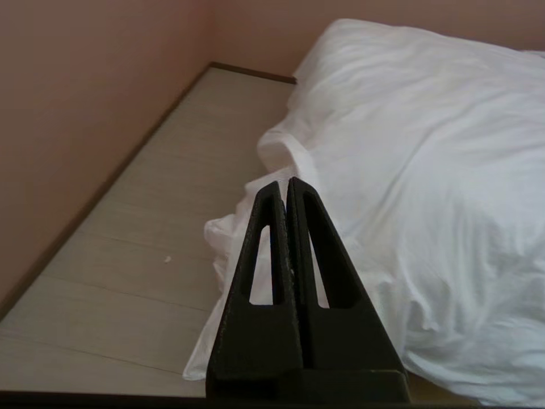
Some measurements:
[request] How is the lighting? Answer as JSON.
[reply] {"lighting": "dim"}
[request] At what distance from the camera does the duvet at <428, 159> appear?
[reply] about 69.1 cm
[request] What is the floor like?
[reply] The floor is pale and looks like wood planks.
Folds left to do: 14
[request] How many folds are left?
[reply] There are 14 folds left to do.
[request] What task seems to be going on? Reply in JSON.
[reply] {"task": "possibly handling or straightening white bedding", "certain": false}
